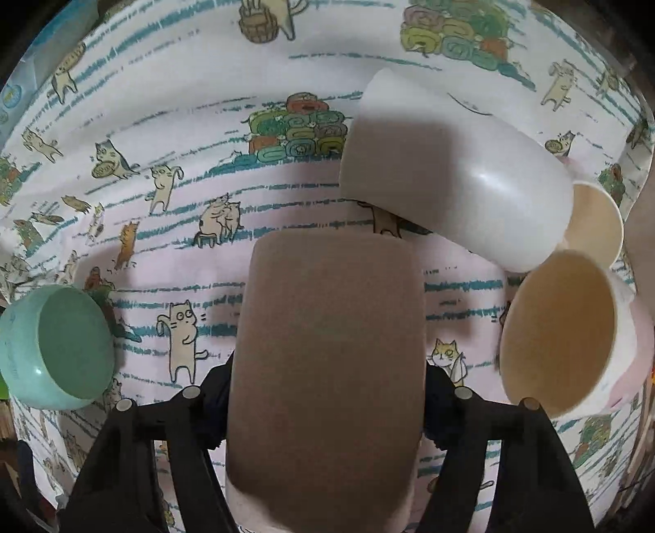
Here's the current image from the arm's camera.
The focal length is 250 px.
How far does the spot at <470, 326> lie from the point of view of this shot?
12.8 cm, roughly.
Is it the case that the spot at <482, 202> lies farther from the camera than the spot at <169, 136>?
No
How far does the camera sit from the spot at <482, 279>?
13.6 cm or so.
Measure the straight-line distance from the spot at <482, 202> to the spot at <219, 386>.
Somewhere around 13.0 cm.
